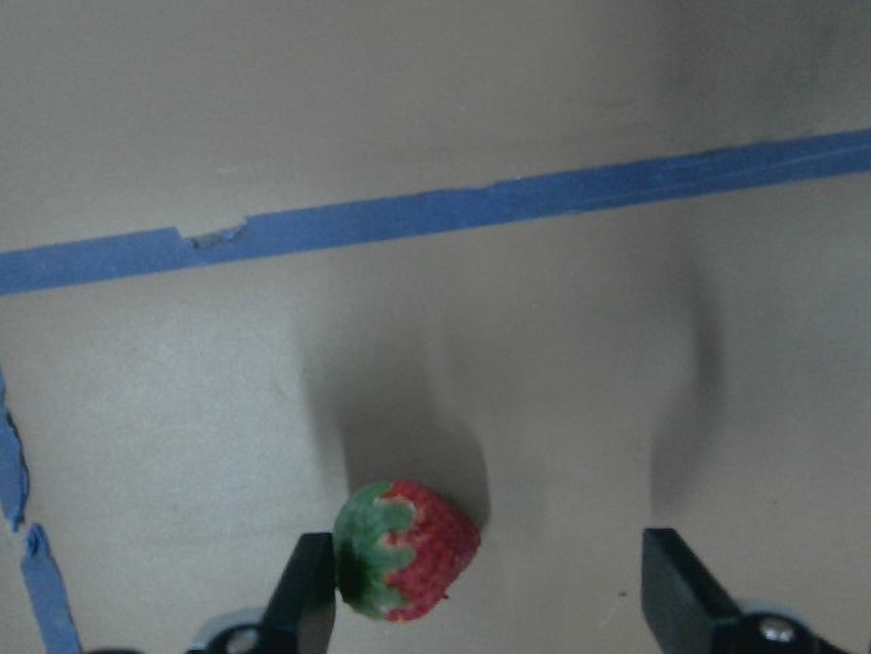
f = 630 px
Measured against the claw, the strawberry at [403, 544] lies left.
